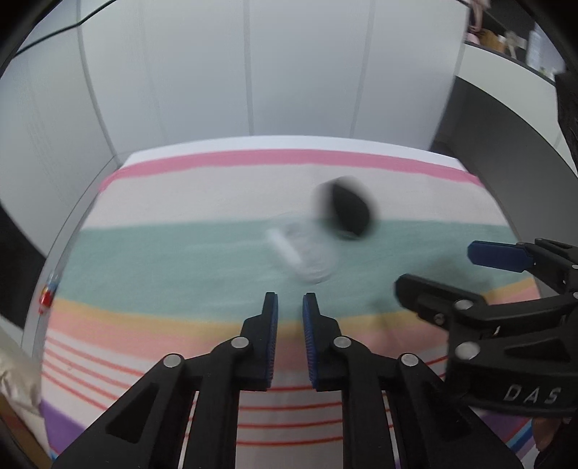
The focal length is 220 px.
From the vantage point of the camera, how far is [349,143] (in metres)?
0.27

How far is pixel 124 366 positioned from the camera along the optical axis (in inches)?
4.09

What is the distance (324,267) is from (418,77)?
1013 mm

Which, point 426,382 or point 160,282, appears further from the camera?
point 160,282

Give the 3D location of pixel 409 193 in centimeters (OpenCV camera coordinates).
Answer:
(13.3, -5.5, 21.2)

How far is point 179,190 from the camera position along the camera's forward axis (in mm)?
203

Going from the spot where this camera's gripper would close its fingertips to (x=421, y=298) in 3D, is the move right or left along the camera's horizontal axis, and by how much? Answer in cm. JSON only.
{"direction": "right", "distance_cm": 6.2}

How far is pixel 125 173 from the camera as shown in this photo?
226mm

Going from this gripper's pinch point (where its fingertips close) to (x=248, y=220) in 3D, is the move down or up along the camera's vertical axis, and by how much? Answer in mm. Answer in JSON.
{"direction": "up", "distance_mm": 54}

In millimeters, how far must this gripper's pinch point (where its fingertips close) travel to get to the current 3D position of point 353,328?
47

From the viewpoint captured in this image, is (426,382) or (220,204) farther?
(220,204)

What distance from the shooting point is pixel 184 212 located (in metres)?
0.18

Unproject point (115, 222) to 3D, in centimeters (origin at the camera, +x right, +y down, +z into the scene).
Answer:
(-17.7, -2.1, 17.7)

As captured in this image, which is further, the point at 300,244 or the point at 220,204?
the point at 220,204

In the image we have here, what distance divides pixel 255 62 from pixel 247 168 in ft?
2.56

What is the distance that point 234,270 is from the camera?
0.15 meters

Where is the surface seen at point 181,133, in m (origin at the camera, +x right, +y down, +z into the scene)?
(-0.532, -0.553, 0.924)

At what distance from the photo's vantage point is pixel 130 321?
12.4 cm

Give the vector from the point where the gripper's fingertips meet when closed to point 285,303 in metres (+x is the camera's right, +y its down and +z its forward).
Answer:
(-0.001, 0.004, 0.010)

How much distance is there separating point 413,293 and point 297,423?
0.316 ft

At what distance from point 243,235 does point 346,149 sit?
0.577 feet

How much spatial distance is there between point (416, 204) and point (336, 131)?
86.3 cm

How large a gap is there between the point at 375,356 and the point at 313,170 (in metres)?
0.19

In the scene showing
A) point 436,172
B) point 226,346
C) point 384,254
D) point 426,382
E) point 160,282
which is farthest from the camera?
point 436,172

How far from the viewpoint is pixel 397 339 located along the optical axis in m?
0.13

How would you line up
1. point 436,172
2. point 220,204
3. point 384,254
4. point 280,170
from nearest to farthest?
point 384,254, point 220,204, point 280,170, point 436,172

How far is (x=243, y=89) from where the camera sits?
76.0cm
